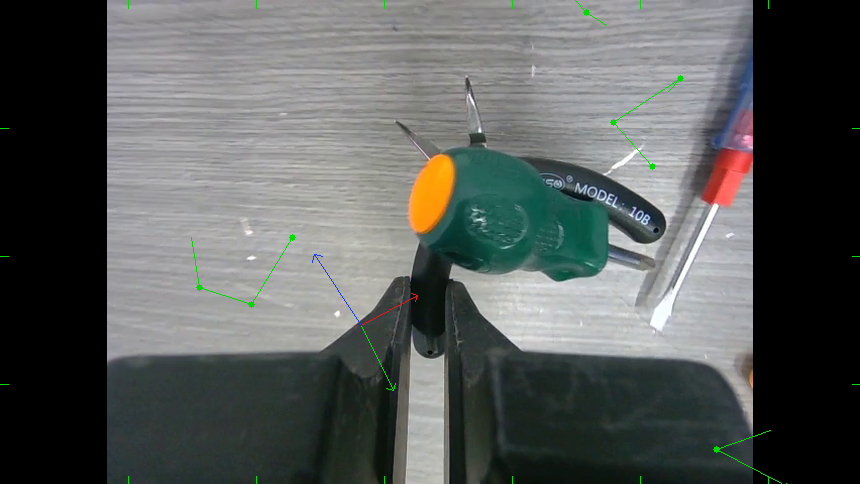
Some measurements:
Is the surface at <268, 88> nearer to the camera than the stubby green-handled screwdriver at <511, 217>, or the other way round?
That's the stubby green-handled screwdriver at <511, 217>.
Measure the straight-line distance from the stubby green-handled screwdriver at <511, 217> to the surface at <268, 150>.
roughly 14.7 cm
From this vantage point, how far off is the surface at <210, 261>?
I'd say 22.0 cm.
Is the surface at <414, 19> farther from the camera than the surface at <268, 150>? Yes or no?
No
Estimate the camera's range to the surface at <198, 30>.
18.4 cm or so.
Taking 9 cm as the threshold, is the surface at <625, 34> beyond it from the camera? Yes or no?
Yes
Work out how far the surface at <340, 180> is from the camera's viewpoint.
Around 19.6 cm.
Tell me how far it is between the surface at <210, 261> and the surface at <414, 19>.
About 16.6 cm.
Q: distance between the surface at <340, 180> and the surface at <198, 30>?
I'd say 9.5 cm.
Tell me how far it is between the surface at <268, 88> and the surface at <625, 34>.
Roughly 16.0 cm in a straight line.
